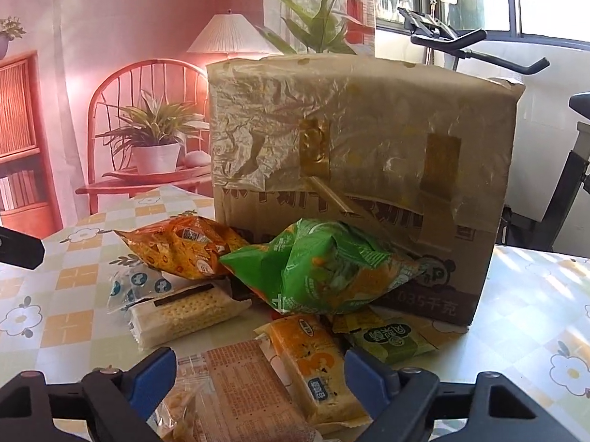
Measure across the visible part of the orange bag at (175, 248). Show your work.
Real size ≈ 6.5 cm
Edges: (166, 272), (191, 211)
Apparent size = sqrt((191 - 166)^2 + (272 - 211)^2) = 66 px
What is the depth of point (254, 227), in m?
0.38
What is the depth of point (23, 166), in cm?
85.2
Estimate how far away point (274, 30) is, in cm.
89.0
